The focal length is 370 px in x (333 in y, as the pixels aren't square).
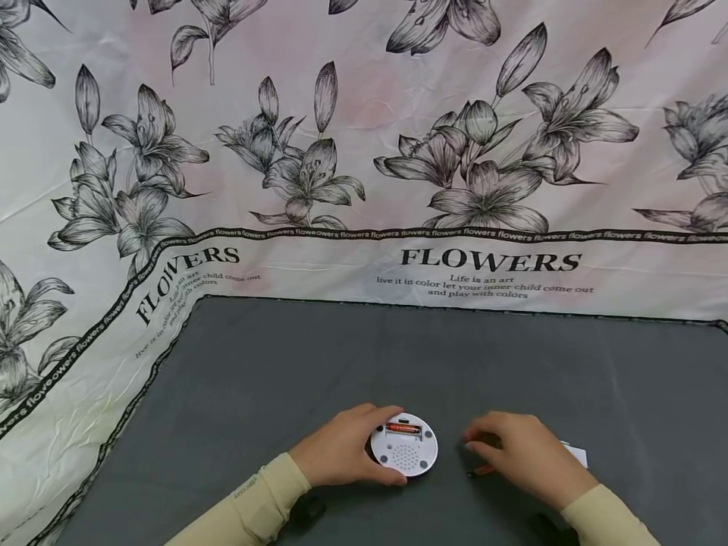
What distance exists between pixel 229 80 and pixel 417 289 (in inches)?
20.48

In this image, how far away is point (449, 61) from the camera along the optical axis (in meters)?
0.497

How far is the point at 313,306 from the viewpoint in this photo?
2.633 ft

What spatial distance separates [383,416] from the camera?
0.526m

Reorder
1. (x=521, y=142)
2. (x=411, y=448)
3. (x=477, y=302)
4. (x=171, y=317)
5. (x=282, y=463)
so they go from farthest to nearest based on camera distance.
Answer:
(x=477, y=302), (x=171, y=317), (x=521, y=142), (x=411, y=448), (x=282, y=463)

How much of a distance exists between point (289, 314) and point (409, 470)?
404 millimetres

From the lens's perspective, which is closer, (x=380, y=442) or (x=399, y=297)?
(x=380, y=442)

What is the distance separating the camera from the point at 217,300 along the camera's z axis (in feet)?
2.677

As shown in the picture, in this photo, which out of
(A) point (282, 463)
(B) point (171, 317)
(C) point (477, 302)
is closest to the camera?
(A) point (282, 463)

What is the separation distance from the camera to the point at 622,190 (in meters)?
0.605

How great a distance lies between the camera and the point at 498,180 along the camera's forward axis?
609 mm

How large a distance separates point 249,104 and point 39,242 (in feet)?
1.150

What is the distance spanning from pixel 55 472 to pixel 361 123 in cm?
65.2

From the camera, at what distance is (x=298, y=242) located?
0.700 meters

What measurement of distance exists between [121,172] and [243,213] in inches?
8.14

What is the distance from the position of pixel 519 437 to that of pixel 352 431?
0.632 feet

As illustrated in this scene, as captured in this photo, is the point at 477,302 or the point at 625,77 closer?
the point at 625,77

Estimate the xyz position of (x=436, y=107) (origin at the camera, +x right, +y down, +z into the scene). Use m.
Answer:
(0.098, -0.256, 0.532)

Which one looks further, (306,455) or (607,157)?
(607,157)

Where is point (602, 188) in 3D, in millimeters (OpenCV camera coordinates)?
(352, -139, 604)

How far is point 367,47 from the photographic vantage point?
0.486 metres

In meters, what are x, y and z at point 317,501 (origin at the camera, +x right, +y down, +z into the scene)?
(-0.061, 0.326, 0.470)

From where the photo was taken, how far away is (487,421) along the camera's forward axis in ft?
1.616
